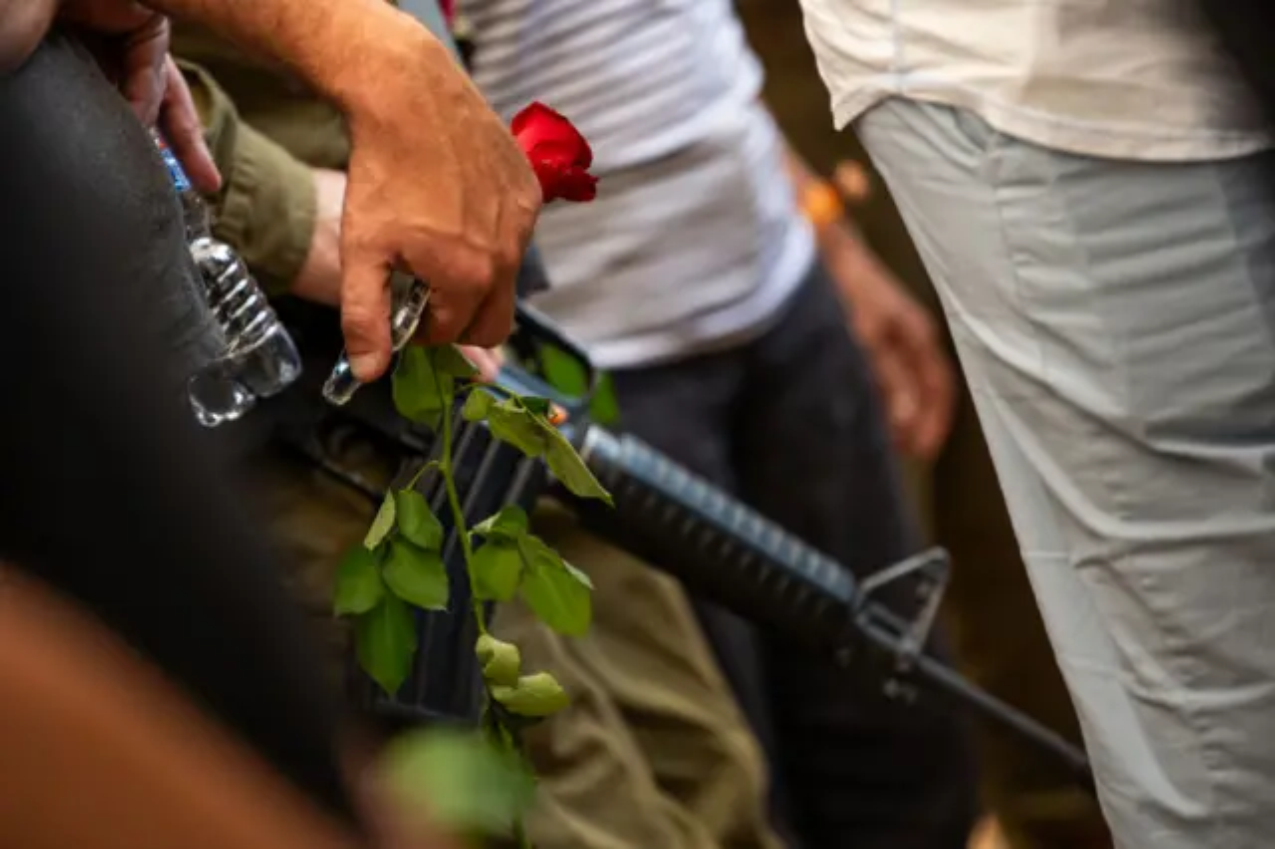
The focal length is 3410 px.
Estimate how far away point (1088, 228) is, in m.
2.165
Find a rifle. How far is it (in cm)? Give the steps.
Location: (662, 541)
Edges: (297, 445), (1086, 762)
Apparent span = √((1086 - 297)² + (762 - 445)²) = 850 px
True span ≈ 64.7 cm
Distance from the camera = focal length × true span / apparent span = 3410 × 64.7 / 850 = 259.6 cm
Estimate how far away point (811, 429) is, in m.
3.012
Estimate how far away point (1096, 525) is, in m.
2.202
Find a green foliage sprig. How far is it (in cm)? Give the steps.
Location: (489, 572)
Edges: (457, 349), (473, 828)
Apparent span = √((473 - 457)² + (828 - 349)²) = 479 px
True span ≈ 29.0 cm
Distance from the camera = focal length × true span / apparent span = 3410 × 29.0 / 479 = 206.5 cm
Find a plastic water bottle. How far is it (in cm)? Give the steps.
Location: (236, 319)
Edges: (158, 134), (254, 405)
Apparent span = √((254 - 158)² + (405 - 134)²) = 288 px
True span ≈ 17.5 cm
Distance from the camera = focal length × true span / apparent span = 3410 × 17.5 / 288 = 207.2 cm
